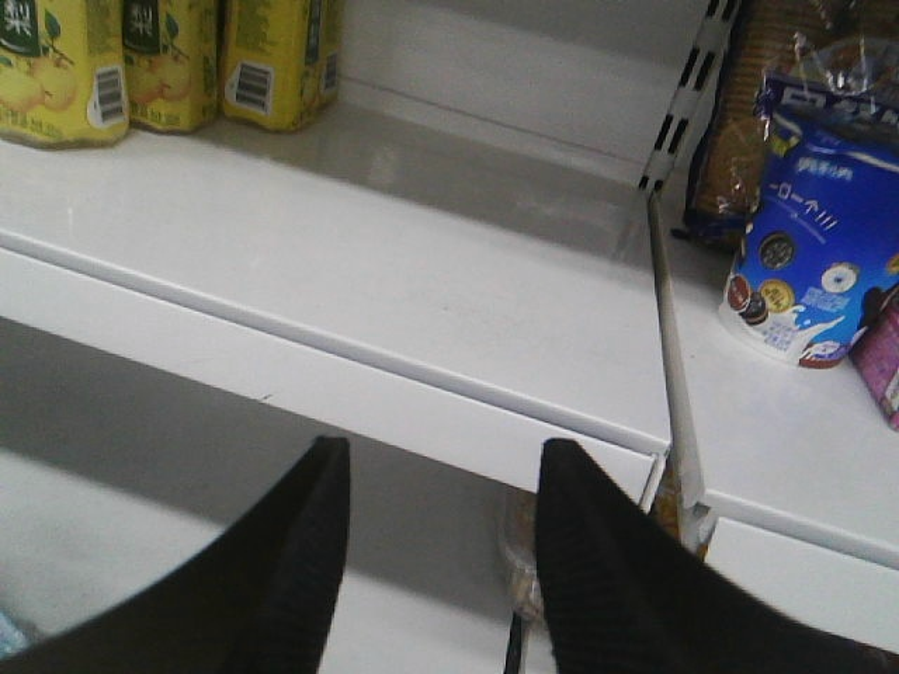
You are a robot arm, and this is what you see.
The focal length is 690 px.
Operator question: is the blue snack bag at (823, 238) on the right of the gripper? yes
if the hand moves 9 cm straight ahead, does it still fall short of the blue snack bag at (823, 238) yes
